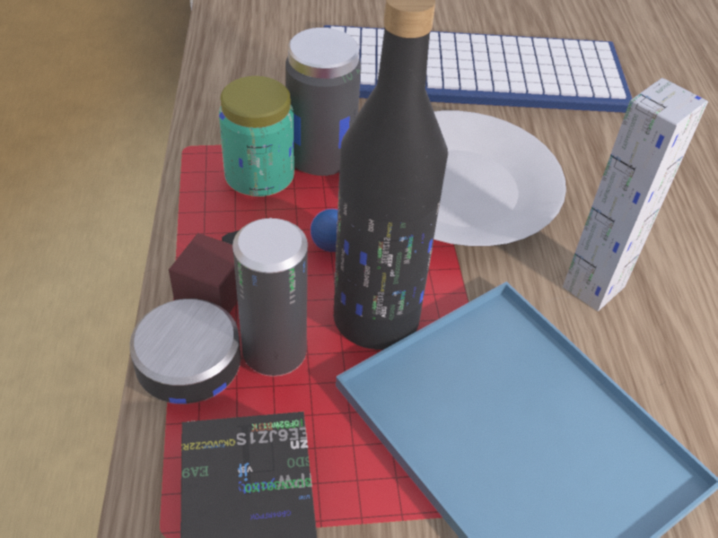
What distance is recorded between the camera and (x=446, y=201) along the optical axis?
80.7cm

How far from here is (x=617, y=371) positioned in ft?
2.239

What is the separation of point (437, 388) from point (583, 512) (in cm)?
14.4

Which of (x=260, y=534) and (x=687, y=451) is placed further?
(x=687, y=451)

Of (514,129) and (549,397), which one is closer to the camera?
(549,397)

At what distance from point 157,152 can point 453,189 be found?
1166mm

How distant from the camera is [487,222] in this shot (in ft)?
2.589

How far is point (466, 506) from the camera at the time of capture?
0.590 metres

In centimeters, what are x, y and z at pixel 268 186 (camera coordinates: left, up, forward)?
(8.7, 8.0, 78.8)

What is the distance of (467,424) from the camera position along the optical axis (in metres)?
0.637

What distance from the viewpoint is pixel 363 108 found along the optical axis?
1.794 ft

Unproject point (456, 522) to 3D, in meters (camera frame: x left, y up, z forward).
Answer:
(-0.068, -0.178, 0.571)

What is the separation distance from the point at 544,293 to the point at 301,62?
30.3cm

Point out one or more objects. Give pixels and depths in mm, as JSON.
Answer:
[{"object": "keyboard", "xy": [509, 70], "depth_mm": 944}, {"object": "bottle", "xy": [389, 189], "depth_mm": 550}, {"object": "jar", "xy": [321, 96], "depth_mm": 749}, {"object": "box", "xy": [633, 189], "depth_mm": 628}]

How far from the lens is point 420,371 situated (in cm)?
66.8

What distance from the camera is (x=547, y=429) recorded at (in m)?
0.637

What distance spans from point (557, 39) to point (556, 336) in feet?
1.501

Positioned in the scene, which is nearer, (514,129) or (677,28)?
(514,129)
